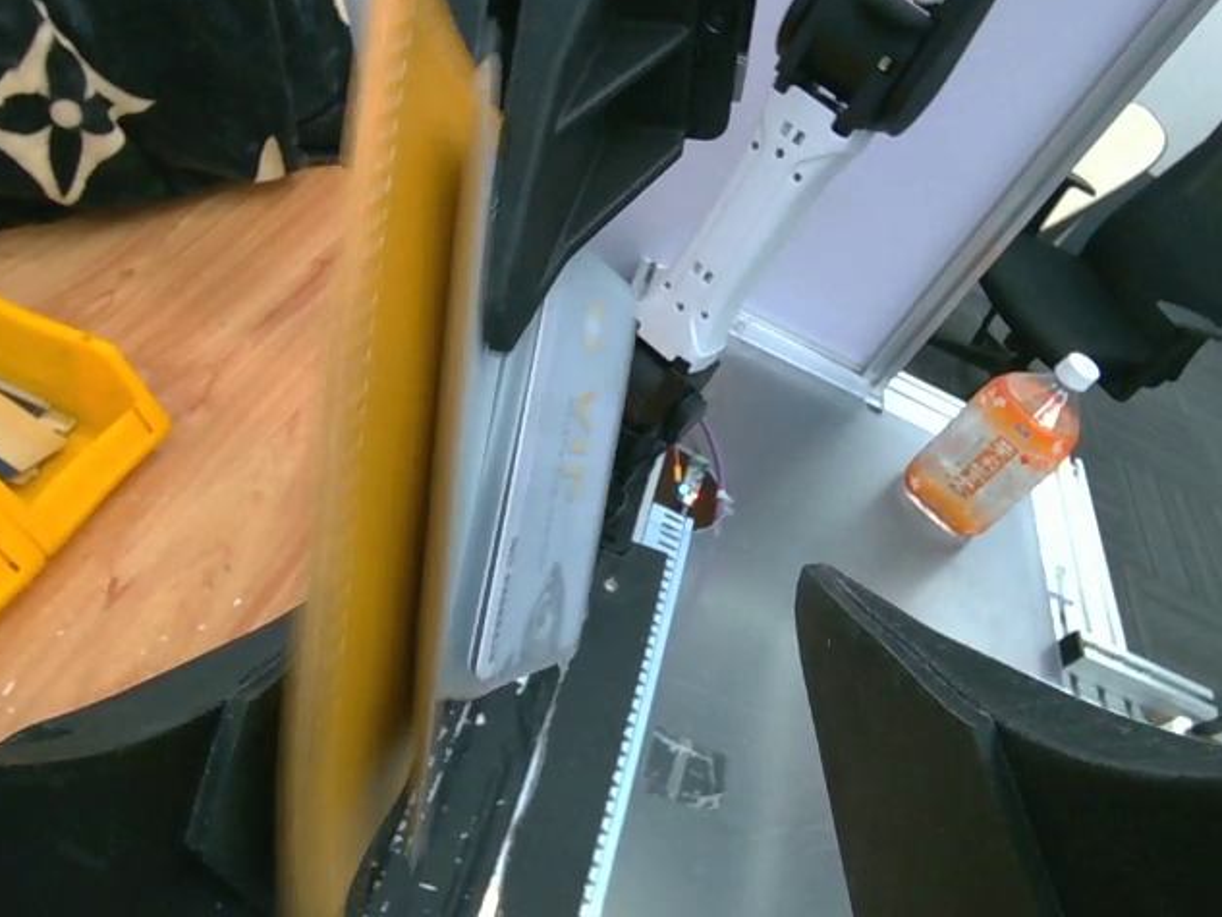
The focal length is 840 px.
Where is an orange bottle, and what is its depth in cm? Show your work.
Location: (1006, 443)
Edges: (930, 516), (1087, 359)
Span in the image = √((1087 - 930)² + (516 - 359)²) = 222 px
Actual span ≈ 19.9 cm
Depth = focal length · actual span / span in the image = 840 · 19.9 / 222 = 75.3 cm
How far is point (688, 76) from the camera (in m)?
0.171
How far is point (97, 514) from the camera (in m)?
0.532
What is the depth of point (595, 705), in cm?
57.4
